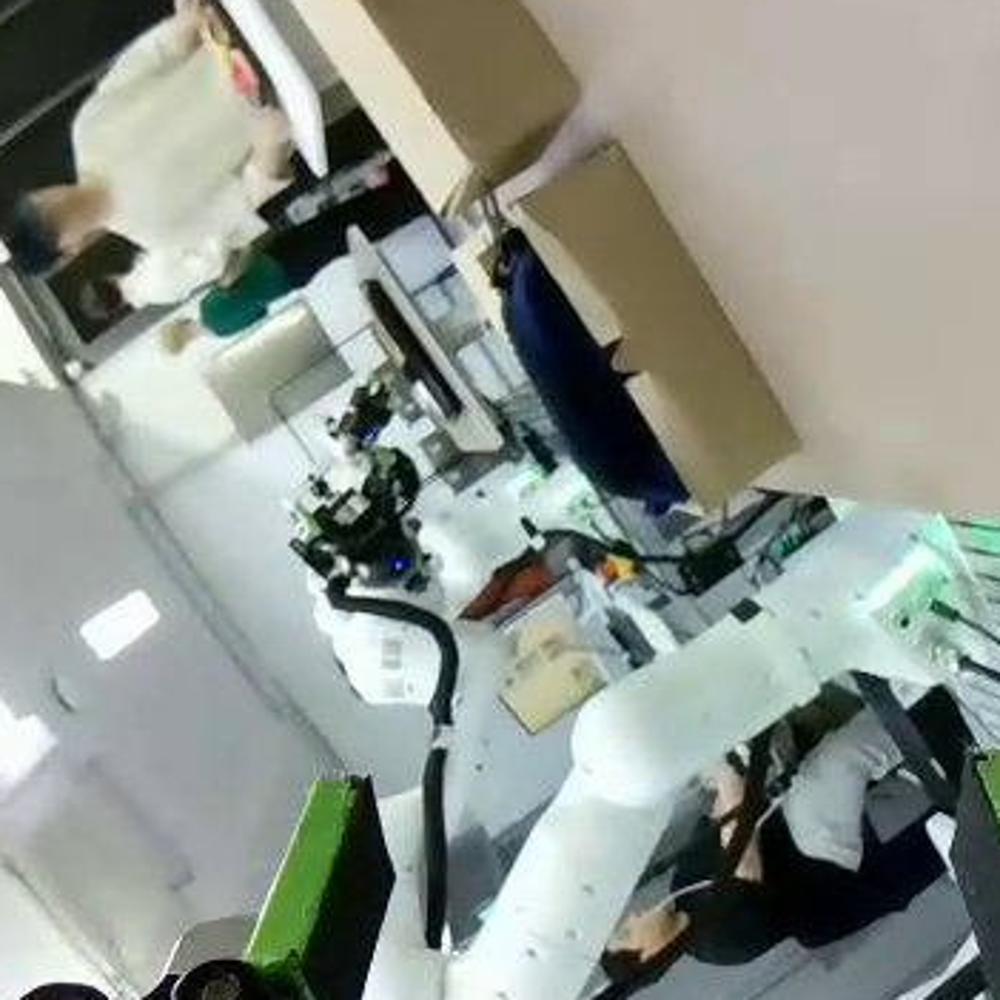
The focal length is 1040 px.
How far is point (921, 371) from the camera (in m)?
0.49
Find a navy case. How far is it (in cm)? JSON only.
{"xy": [565, 383], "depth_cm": 68.6}
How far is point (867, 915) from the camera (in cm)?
293.6
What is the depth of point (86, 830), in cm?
288.4
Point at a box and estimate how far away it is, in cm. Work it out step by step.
Position in the image: (682, 323)
Endpoints: (561, 177), (758, 474)
Apparent size = √((758 − 561)² + (474 − 177)²) = 356 px
Physical size ≈ 23.2 cm
Depth = focal length × physical size ÷ apparent size = 1040 × 23.2 ÷ 356 = 67.8 cm
